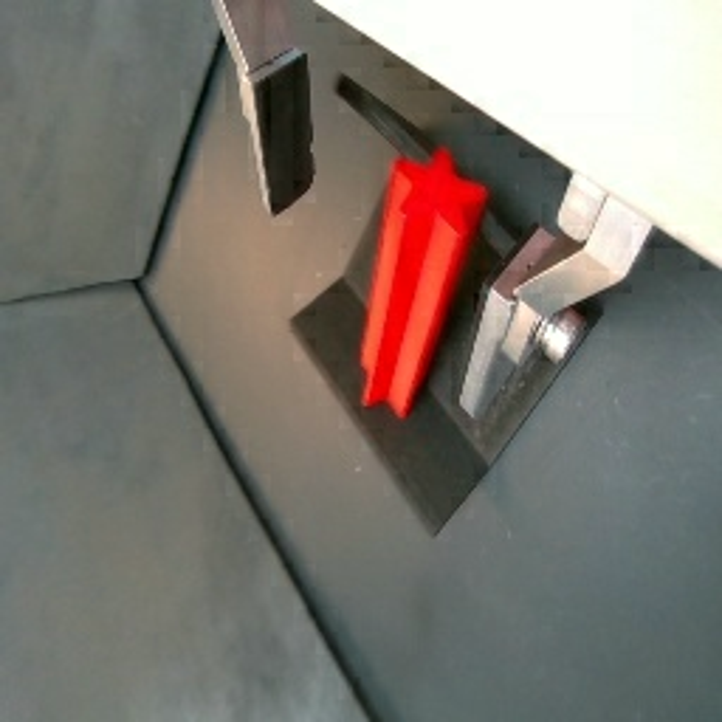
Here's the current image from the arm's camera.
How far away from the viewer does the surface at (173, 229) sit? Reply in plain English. Depth: 37.1 centimeters.
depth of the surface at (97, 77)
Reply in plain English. It's roughly 32.5 centimeters from the lens.
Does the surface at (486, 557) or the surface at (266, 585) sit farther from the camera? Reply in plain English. The surface at (266, 585) sits farther back.
